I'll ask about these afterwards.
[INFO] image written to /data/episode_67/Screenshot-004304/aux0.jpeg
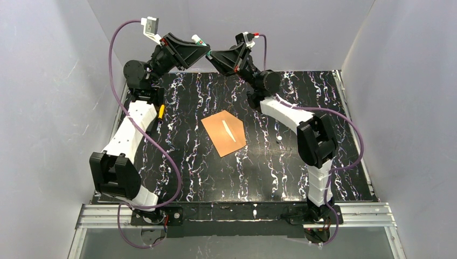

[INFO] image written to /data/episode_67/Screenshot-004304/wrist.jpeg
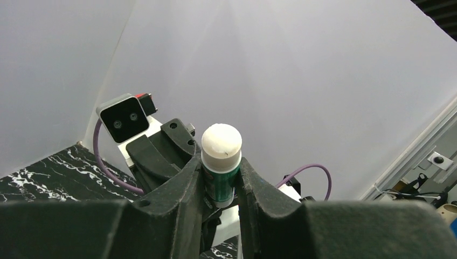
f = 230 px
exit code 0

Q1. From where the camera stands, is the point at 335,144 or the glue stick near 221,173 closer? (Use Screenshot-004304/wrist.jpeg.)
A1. glue stick near 221,173

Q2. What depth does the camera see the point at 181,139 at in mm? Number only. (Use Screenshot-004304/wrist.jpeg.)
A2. 226

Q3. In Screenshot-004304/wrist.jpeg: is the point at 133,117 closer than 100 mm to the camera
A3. No.

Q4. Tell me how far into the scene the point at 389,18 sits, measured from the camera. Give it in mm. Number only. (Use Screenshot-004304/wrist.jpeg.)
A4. 648

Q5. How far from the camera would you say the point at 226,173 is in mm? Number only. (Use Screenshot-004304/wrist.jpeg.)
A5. 117

